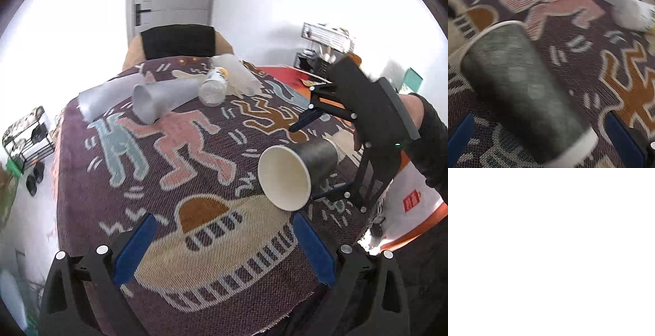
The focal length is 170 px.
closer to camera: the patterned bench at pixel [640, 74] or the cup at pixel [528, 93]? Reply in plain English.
Pretty sure it's the cup.
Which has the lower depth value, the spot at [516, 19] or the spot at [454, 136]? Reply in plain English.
I'd say the spot at [454, 136].
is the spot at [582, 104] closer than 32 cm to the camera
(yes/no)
yes
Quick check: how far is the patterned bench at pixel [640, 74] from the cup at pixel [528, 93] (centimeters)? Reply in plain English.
I'd say 21.6 cm.
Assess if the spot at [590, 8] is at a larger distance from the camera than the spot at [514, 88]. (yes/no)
yes
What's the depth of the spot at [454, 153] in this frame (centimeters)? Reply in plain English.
The camera is 7.7 cm from the spot at [454, 153].
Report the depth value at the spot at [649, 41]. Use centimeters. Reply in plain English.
It's roughly 30.0 cm from the lens.
